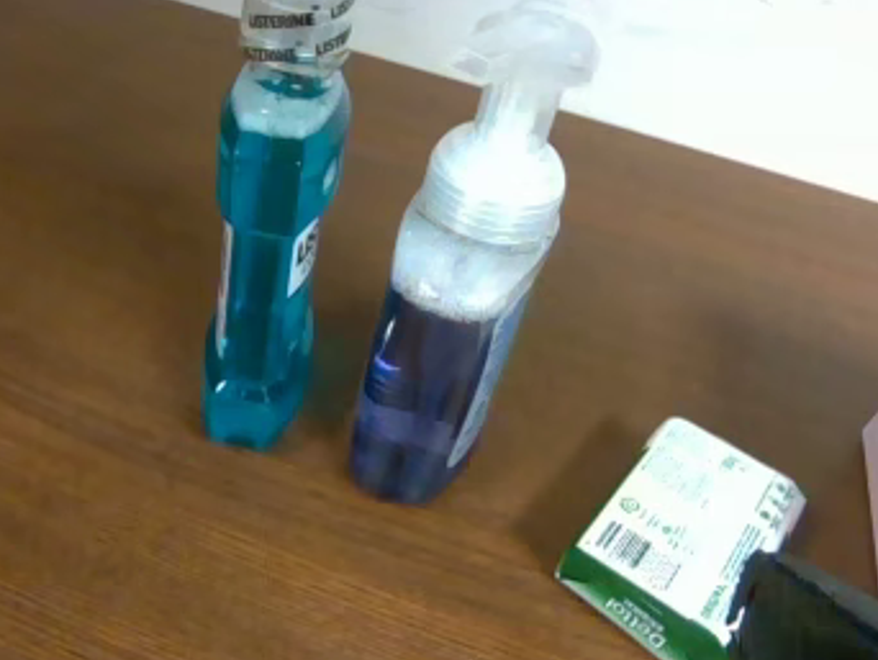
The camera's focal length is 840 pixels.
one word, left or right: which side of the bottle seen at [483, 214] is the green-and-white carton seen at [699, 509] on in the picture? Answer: Right
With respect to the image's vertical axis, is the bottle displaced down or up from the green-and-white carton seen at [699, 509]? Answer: Up
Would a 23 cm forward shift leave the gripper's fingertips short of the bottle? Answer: No
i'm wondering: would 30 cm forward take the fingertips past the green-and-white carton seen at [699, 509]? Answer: Yes
